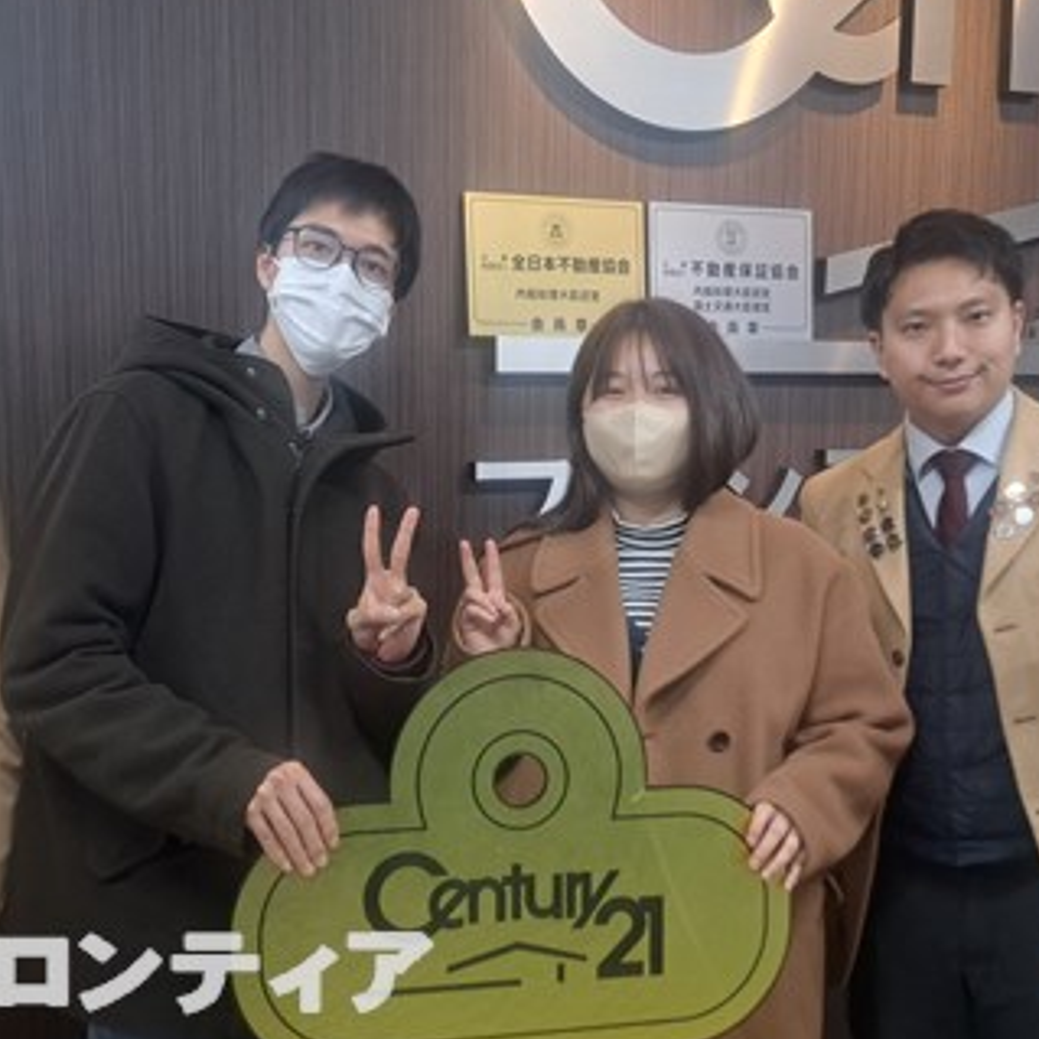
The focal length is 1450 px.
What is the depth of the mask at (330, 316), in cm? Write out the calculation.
Edges: (268, 313), (393, 313)
True size ~ 12.4 cm
Apparent size = 393 - 268 = 125 px
Distance = focal length * true size / apparent size = 1450 * 12.4 / 125 = 143.8 cm
